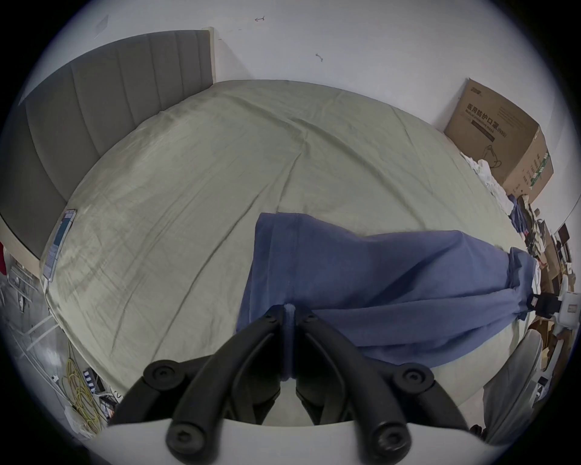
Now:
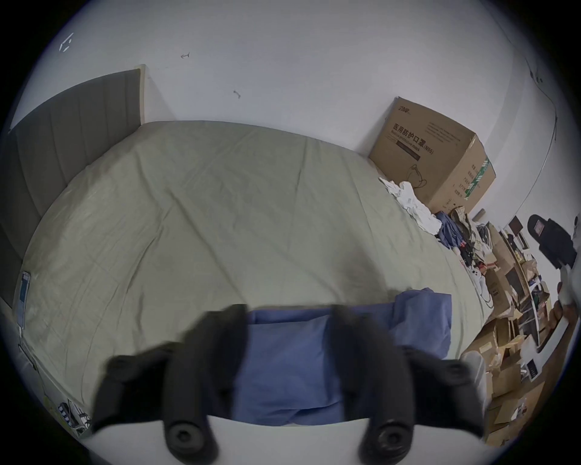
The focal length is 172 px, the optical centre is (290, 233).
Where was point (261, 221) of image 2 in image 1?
[401, 160]
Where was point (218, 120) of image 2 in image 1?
[300, 81]
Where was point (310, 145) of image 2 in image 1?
[397, 111]
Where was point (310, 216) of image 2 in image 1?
[432, 166]
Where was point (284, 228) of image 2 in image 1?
[420, 170]
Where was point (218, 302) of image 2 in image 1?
[400, 219]
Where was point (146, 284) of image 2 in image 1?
[309, 193]
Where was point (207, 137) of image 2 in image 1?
[302, 90]
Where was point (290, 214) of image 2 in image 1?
[419, 161]
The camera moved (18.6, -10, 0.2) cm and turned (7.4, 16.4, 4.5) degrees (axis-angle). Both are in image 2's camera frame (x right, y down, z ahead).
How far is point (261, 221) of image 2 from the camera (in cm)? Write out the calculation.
In image 1: (401, 160)
Lens distortion: too large to triangulate
Estimated depth: about 35.5 cm
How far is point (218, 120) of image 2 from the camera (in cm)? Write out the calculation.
In image 1: (300, 81)
Lens distortion: too large to triangulate
Estimated depth: about 79.7 cm
